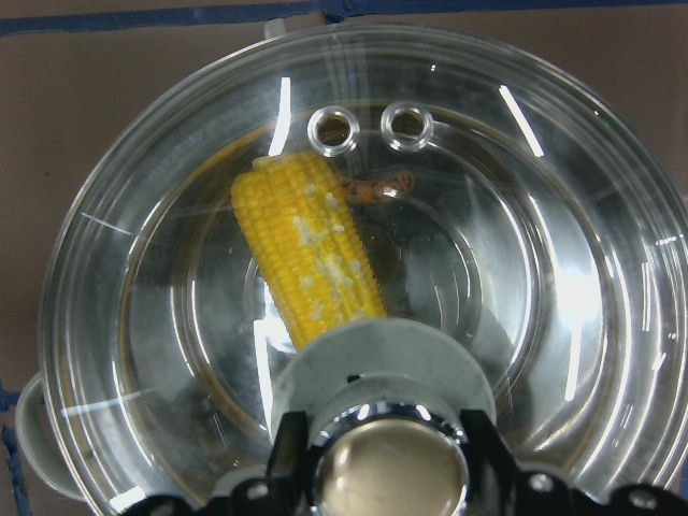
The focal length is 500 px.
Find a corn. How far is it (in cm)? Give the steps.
Location: (292, 214)
Endpoints: (257, 262), (353, 224)
Size in the image = sqrt((353 - 257)^2 + (262 - 224)^2) = 103 px
Real size ≈ 4.8 cm
Distance = focal length * real size / size in the image = 500 * 4.8 / 103 = 23.3 cm
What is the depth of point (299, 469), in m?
0.128
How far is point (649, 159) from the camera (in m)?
0.175
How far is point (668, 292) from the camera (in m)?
0.188
